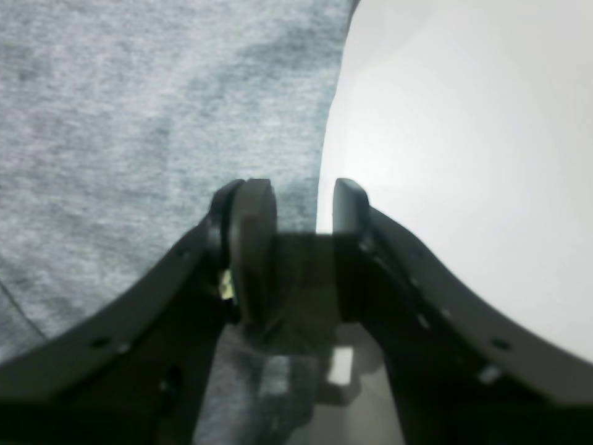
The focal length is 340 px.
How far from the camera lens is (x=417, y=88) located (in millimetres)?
104

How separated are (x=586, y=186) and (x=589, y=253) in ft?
0.067

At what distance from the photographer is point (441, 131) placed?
0.103 m

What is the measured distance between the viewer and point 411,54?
10.4 cm

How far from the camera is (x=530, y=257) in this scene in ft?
0.329

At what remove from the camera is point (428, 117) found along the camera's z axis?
10.4 cm

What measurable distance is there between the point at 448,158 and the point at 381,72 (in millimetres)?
35

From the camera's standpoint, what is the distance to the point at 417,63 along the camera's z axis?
104mm

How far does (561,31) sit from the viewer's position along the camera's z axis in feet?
0.319

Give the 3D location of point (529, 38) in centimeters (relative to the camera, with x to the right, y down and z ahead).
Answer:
(7.2, -5.6, 9.8)

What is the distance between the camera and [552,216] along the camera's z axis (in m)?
0.099

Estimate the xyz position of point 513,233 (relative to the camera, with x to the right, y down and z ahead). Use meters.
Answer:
(0.068, 0.004, 0.101)

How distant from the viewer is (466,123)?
102 millimetres

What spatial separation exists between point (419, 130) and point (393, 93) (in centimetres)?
1.5

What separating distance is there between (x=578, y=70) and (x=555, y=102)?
0.012 meters

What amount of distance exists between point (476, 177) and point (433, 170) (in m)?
0.013

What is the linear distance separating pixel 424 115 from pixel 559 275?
6.5cm

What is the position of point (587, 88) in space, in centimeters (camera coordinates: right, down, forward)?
(8.9, -4.1, 9.7)
